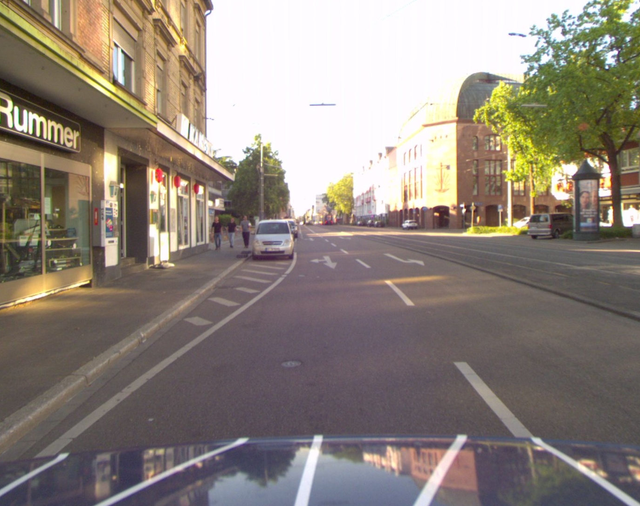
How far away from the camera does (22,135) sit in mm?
6626

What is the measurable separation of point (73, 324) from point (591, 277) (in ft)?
36.6

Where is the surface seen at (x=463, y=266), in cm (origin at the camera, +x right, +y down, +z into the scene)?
(444, 40, 1317)

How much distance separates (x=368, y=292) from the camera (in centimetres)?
949

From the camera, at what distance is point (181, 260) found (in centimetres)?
1677

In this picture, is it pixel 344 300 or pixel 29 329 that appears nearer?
pixel 29 329

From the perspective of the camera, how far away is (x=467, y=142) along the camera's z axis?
203 ft

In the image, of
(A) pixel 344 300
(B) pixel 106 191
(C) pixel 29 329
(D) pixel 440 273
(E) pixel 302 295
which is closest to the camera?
(C) pixel 29 329

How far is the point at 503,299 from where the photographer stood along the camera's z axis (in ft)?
27.6

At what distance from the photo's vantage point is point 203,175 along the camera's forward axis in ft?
61.3

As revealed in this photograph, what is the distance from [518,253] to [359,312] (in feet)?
41.3

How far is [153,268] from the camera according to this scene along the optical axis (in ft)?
44.5

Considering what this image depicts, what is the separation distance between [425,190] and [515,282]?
58904mm

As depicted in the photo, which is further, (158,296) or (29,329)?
(158,296)

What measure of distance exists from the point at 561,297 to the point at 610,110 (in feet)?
91.8

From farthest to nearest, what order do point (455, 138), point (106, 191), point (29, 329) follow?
point (455, 138)
point (106, 191)
point (29, 329)

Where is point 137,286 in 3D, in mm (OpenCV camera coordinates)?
(-4553, 807, 10665)

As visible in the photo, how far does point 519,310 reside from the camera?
24.0 feet

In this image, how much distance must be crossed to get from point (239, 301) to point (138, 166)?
5817 millimetres

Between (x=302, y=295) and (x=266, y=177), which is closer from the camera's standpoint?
(x=302, y=295)

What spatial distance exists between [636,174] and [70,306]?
4134 cm

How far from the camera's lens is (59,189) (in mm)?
9188

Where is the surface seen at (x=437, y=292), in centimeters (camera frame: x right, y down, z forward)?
(258, 83, 936)
